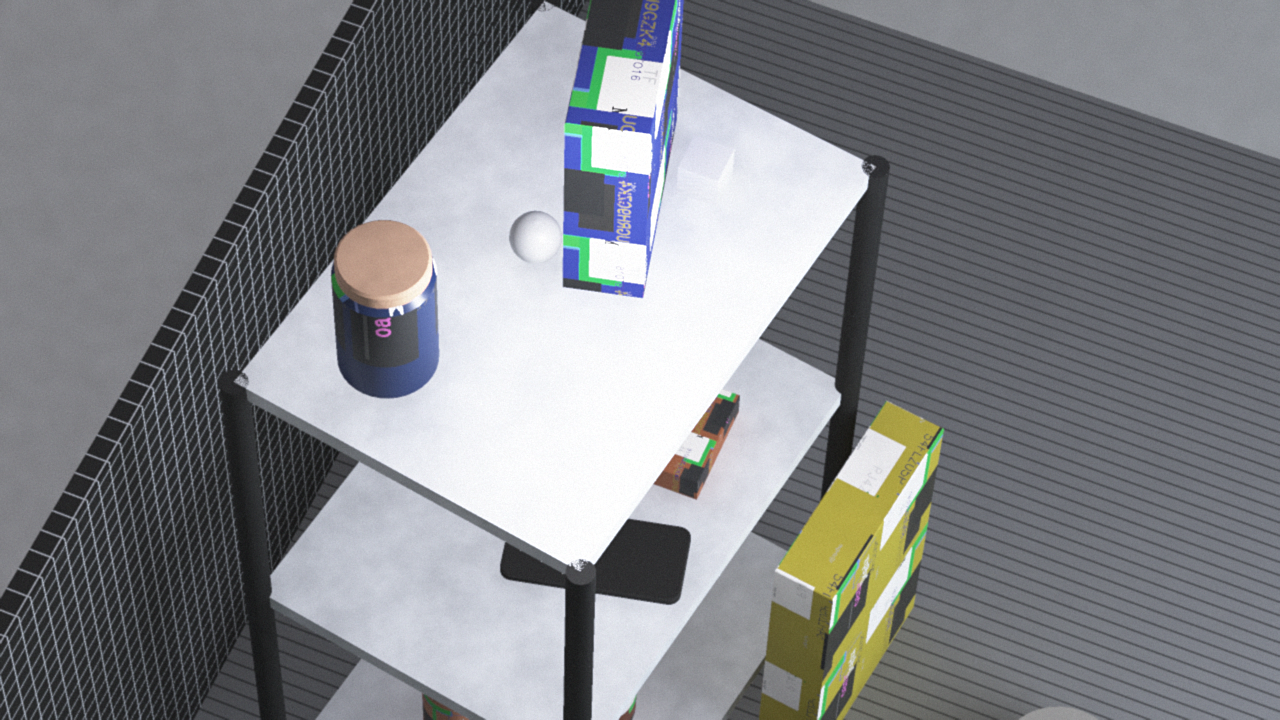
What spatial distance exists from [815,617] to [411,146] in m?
0.593

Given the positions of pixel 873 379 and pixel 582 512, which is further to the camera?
pixel 873 379

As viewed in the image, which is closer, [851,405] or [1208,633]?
[851,405]

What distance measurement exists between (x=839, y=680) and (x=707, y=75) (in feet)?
2.469

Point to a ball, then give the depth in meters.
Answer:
(535, 237), 2.835 meters

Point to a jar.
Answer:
(385, 309)

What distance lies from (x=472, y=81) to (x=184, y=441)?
1.960ft

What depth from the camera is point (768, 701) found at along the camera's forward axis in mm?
3283

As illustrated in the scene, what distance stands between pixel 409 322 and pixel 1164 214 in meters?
1.187

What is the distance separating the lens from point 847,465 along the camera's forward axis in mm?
3162

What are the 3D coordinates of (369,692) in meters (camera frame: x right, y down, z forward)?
(-0.239, 0.294, 3.355)

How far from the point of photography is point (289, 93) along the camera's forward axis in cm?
488.8

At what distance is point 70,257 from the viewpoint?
4.738 m

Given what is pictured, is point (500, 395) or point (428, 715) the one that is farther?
point (428, 715)

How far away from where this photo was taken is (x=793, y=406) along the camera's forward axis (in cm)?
316.7

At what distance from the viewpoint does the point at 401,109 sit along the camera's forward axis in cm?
331.9

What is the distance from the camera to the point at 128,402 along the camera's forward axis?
9.592ft

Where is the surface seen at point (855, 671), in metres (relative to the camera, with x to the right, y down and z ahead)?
(0.188, 0.272, 3.320)

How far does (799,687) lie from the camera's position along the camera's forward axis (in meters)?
3.234
